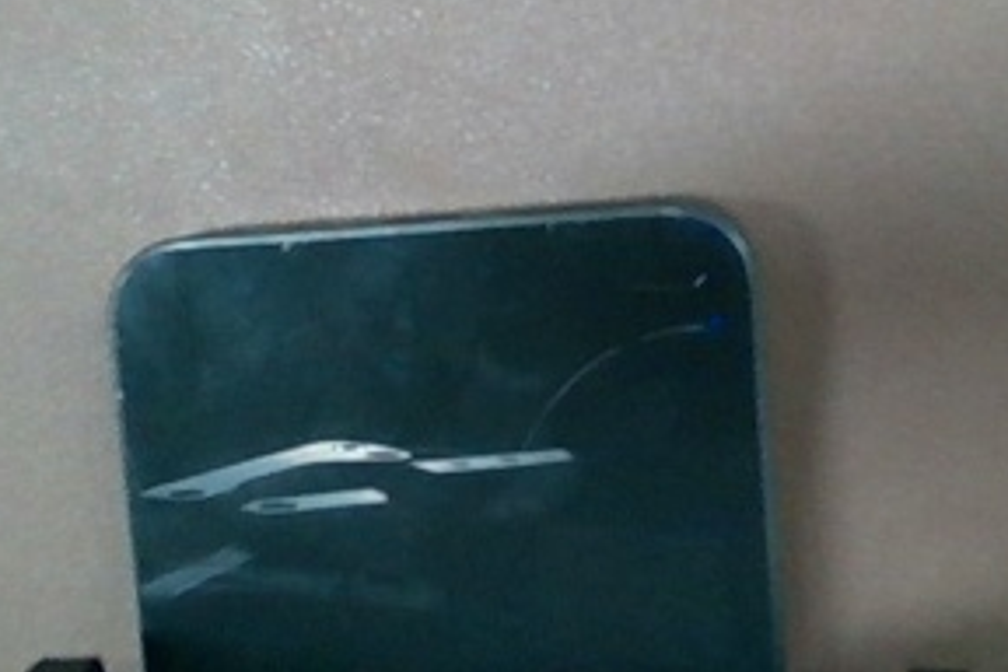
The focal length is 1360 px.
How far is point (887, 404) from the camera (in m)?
0.16
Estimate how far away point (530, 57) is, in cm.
16.0
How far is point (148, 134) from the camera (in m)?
0.17
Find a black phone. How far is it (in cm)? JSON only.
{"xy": [446, 467], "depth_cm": 15.1}
